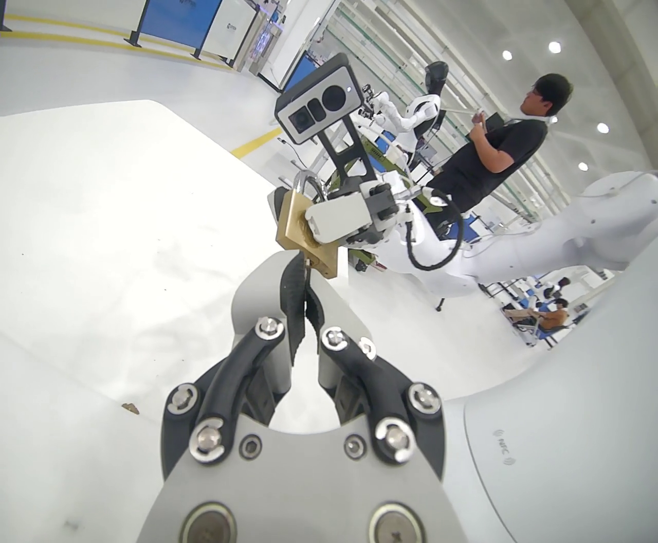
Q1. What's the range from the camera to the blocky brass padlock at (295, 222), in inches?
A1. 5 in

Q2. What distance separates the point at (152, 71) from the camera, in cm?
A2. 220 cm

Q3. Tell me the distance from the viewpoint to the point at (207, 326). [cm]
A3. 28 cm

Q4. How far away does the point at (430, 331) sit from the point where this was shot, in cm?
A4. 237 cm

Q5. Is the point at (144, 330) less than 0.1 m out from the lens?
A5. No

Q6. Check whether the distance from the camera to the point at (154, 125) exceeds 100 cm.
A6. No

